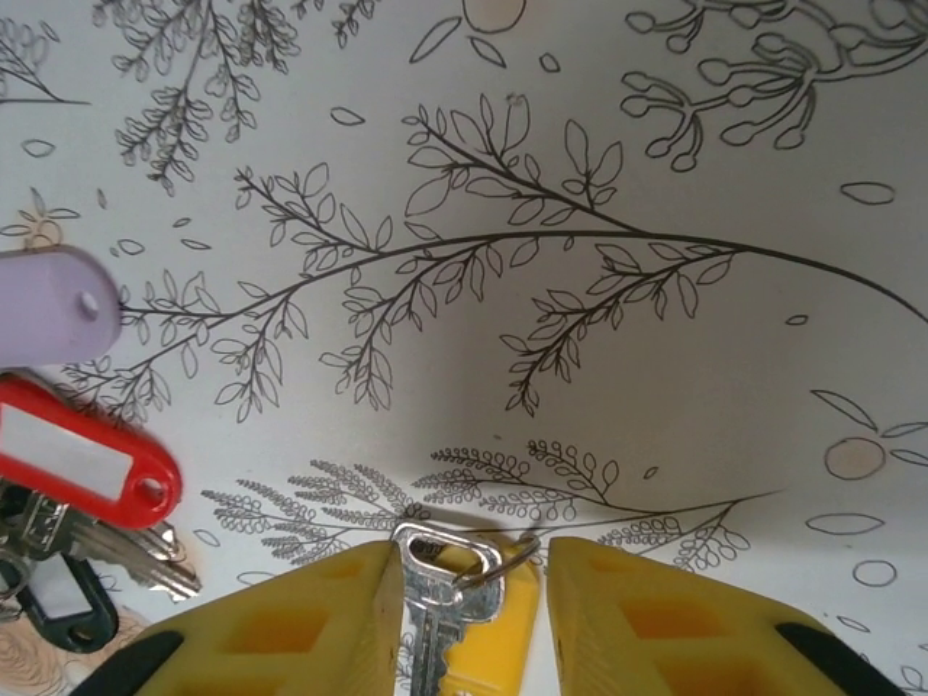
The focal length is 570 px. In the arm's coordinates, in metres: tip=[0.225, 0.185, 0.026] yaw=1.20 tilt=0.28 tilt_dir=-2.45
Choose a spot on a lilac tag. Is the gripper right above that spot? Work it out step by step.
Lilac tag: at (51, 305)
Going straight down, the gripper lands at: (493, 510)
Gap right in the image ≈ -0.090 m
Gap up in the image ≈ 0.038 m
Image right, in the arm's axes = (cos(yaw), sin(yaw)) = (cos(1.20), sin(1.20)) = (0.362, 0.932)
Image up, in the arm's axes = (-sin(yaw), cos(yaw)) = (-0.932, 0.362)
Move = gap right * image right + gap up * image up = -0.090 * (0.362, 0.932) + 0.038 * (-0.932, 0.362) = (-0.068, -0.070) m
Goal = tip + move = (0.225, 0.185) + (-0.068, -0.070) = (0.157, 0.115) m
Length of the move = sqrt((-0.068)^2 + (-0.070)^2) = 0.098 m
Lined up (within 0.02 m)? 0.098 >= 0.02, so no
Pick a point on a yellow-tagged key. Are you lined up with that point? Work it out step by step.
Yellow-tagged key: at (432, 573)
Going straight down, the gripper lands at: (493, 510)
Gap right in the image ≈ -0.012 m
Gap up in the image ≈ -0.015 m
Image right, in the arm's axes = (cos(yaw), sin(yaw)) = (cos(1.20), sin(1.20)) = (0.362, 0.932)
Image up, in the arm's axes = (-sin(yaw), cos(yaw)) = (-0.932, 0.362)
Move = gap right * image right + gap up * image up = -0.012 * (0.362, 0.932) + (-0.015) * (-0.932, 0.362) = (0.010, -0.017) m
Goal = tip + move = (0.225, 0.185) + (0.010, -0.017) = (0.235, 0.168) m
Length of the move = sqrt(0.010^2 + (-0.017)^2) = 0.01972 m
Lined up (within 0.02 m)? 0.01972 < 0.02, so yes
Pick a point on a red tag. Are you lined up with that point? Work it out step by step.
Red tag: at (87, 464)
Going straight down, the gripper lands at: (493, 510)
Gap right in the image ≈ -0.089 m
Gap up in the image ≈ 0.003 m
Image right, in the arm's axes = (cos(yaw), sin(yaw)) = (cos(1.20), sin(1.20)) = (0.362, 0.932)
Image up, in the arm's axes = (-sin(yaw), cos(yaw)) = (-0.932, 0.362)
Move = gap right * image right + gap up * image up = -0.089 * (0.362, 0.932) + 0.003 * (-0.932, 0.362) = (-0.035, -0.082) m
Goal = tip + move = (0.225, 0.185) + (-0.035, -0.082) = (0.190, 0.103) m
Length of the move = sqrt((-0.035)^2 + (-0.082)^2) = 0.089 m
Lined up (within 0.02 m)? 0.089 >= 0.02, so no
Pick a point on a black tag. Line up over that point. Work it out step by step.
Black tag: at (58, 602)
Going straight down, the gripper lands at: (493, 510)
Gap right in the image ≈ -0.110 m
Gap up in the image ≈ -0.040 m
Image right, in the arm's axes = (cos(yaw), sin(yaw)) = (cos(1.20), sin(1.20)) = (0.362, 0.932)
Image up, in the arm's axes = (-sin(yaw), cos(yaw)) = (-0.932, 0.362)
Move = gap right * image right + gap up * image up = -0.110 * (0.362, 0.932) + (-0.040) * (-0.932, 0.362) = (-0.003, -0.117) m
Goal = tip + move = (0.225, 0.185) + (-0.003, -0.117) = (0.222, 0.068) m
Length of the move = sqrt((-0.003)^2 + (-0.117)^2) = 0.117 m
Already lined up (within 0.02 m)? 0.117 >= 0.02, so no
